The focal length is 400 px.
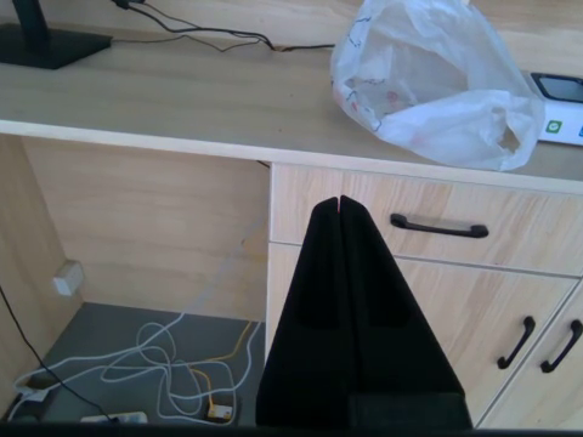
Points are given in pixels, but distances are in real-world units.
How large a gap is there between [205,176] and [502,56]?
2.661 feet

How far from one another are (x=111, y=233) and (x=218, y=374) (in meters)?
0.59

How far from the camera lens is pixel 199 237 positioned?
1292 millimetres

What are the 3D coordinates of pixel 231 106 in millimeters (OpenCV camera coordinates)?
(-86, -164, 587)

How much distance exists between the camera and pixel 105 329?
144.8 centimetres

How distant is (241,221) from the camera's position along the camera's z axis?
48.56 inches

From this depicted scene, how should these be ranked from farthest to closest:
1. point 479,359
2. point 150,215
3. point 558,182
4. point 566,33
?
point 150,215
point 566,33
point 479,359
point 558,182

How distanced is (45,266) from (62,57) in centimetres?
83.5

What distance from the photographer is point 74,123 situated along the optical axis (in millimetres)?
482

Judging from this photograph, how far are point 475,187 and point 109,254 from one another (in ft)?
4.07

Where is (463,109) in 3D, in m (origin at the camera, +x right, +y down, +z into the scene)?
(0.204, -0.128, 0.456)

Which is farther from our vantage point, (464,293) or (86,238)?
(86,238)

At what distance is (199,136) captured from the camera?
486 mm

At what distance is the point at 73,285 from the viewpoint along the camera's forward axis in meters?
1.41

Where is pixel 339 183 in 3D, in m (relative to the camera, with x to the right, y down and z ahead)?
(0.067, -0.045, 0.533)

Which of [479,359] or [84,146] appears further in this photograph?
[84,146]

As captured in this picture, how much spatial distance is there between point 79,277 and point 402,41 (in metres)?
1.32

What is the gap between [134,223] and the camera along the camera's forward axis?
1.28m

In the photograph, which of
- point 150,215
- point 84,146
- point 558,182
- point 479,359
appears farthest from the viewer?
point 150,215

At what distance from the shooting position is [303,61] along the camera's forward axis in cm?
81.0

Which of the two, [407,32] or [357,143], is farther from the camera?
[407,32]

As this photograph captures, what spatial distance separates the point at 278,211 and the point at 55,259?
109.4 cm

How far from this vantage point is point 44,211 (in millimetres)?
1261
